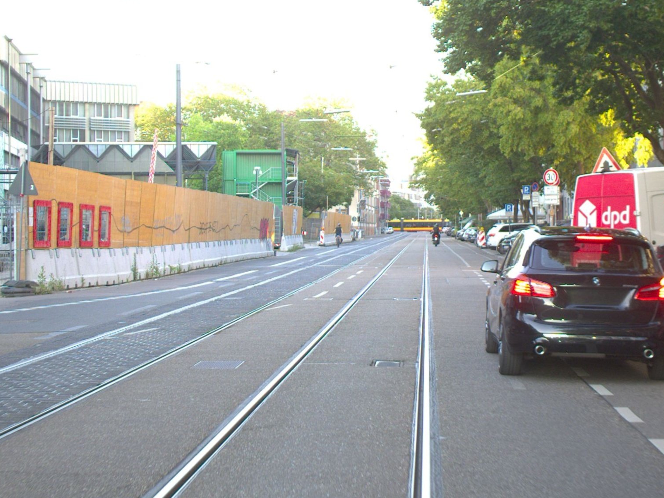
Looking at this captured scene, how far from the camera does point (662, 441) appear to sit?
1090 centimetres

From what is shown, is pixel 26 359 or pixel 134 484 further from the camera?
pixel 26 359

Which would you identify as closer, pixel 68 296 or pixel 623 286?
pixel 623 286

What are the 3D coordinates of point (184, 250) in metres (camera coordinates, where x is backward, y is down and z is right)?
(-51.54, 0.04, -5.05)

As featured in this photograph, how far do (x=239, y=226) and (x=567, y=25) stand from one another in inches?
1453

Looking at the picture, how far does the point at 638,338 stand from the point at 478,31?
673 inches

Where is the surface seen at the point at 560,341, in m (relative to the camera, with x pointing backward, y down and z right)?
(-14.84, 0.90, 2.24)

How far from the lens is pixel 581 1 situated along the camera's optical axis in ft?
107

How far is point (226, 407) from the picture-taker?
41.4 feet

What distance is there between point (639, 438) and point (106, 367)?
695 centimetres

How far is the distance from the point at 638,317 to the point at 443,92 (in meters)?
55.3

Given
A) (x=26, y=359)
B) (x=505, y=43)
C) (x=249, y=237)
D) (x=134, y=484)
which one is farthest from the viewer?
(x=249, y=237)

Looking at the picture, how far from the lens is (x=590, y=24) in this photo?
31158 millimetres

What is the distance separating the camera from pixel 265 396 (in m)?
13.5

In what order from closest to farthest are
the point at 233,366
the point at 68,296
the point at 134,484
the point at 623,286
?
the point at 134,484
the point at 623,286
the point at 233,366
the point at 68,296

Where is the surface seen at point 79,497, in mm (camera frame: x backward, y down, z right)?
(-8434, 1382, -1410)

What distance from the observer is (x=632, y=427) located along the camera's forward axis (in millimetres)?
11736

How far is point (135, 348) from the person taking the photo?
1878 cm

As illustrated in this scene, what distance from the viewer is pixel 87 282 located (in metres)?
37.6

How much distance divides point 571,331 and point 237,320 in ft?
32.4

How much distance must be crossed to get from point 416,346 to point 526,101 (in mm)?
37650

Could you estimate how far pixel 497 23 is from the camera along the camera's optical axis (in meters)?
33.2

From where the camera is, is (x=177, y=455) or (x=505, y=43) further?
(x=505, y=43)
